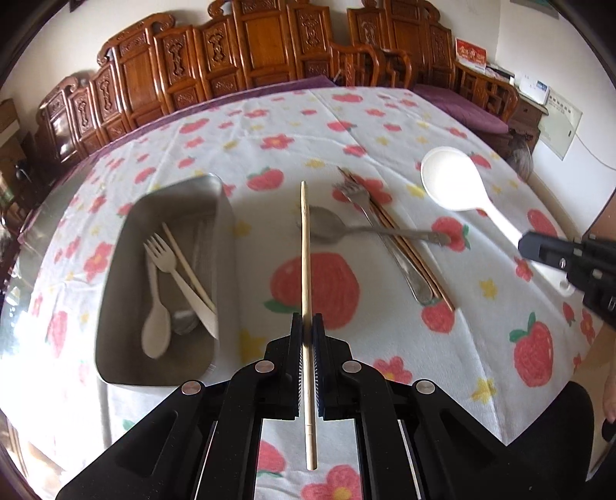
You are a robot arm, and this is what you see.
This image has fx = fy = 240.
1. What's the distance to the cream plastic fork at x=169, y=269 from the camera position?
218 mm
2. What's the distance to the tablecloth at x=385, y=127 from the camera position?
375 mm
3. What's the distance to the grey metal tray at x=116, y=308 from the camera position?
163 mm
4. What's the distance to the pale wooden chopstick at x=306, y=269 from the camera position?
145 mm
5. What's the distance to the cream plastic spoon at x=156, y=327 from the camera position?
175 mm
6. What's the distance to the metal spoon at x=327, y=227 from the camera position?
242 mm
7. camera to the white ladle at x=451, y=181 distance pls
169 mm
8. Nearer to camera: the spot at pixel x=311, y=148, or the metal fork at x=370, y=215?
the metal fork at x=370, y=215
